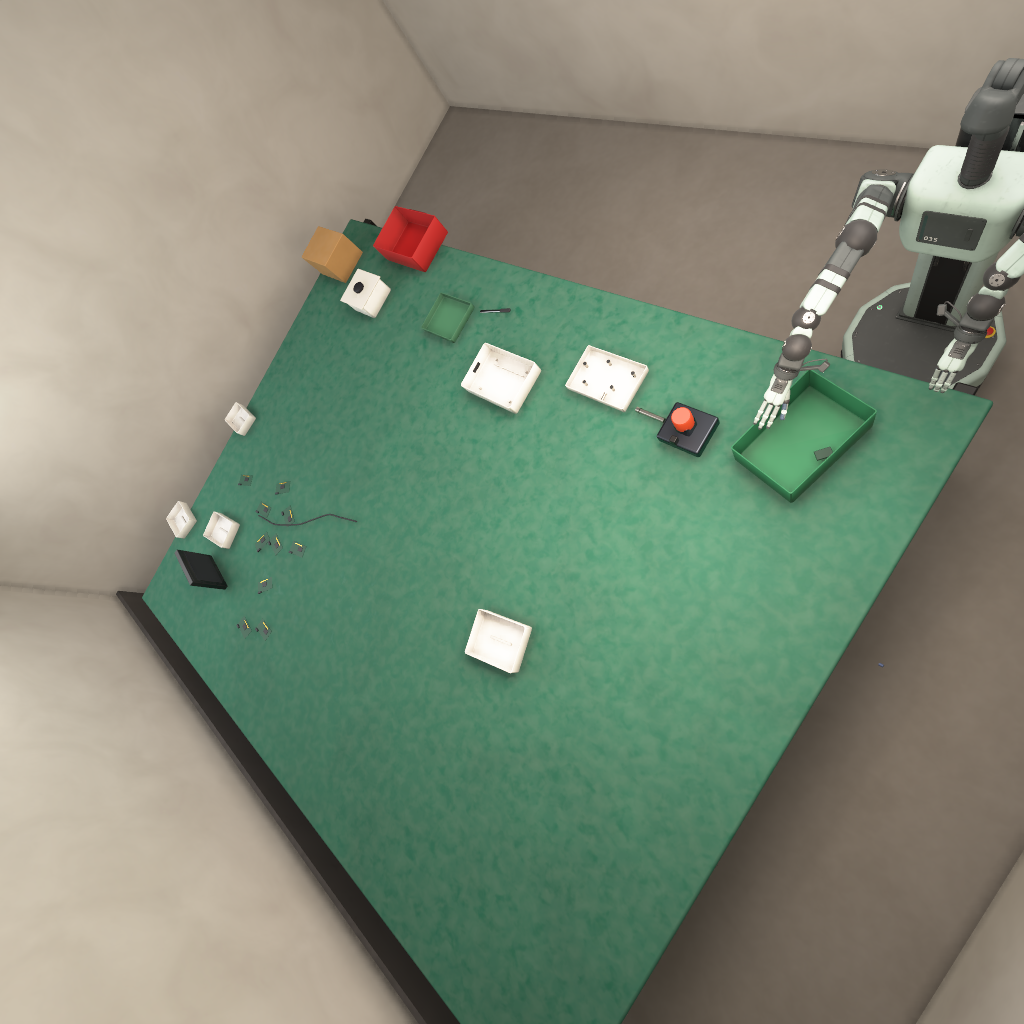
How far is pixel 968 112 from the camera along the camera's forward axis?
117.6cm

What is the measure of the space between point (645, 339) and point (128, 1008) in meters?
2.93

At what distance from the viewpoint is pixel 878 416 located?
1.71 meters

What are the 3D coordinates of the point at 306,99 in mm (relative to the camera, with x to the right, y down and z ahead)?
(-1300, -2610, 3457)

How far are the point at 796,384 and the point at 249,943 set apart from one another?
2.92 m

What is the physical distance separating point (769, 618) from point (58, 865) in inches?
108.10

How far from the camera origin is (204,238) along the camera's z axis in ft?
11.09

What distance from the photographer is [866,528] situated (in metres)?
1.66

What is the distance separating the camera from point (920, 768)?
2.04 metres

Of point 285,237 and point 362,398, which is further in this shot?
point 285,237

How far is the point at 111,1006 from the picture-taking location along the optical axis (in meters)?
1.76

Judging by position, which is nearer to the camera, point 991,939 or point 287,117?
point 991,939

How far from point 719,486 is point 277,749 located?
2252 millimetres

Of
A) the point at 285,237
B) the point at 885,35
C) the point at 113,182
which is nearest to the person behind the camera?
the point at 885,35

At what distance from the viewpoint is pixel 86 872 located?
2.10 meters

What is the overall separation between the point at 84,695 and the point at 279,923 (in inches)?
64.02

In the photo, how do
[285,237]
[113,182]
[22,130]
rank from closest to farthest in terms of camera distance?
[22,130], [113,182], [285,237]

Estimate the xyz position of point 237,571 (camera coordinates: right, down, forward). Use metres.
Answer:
(-1.483, 0.321, 2.951)

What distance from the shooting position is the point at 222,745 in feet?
10.19

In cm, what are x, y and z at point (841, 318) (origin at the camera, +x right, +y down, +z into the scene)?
(152.7, -89.7, 253.2)

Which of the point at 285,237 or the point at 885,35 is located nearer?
the point at 885,35

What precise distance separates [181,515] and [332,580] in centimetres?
136.6

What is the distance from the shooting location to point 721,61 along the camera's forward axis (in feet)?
8.78
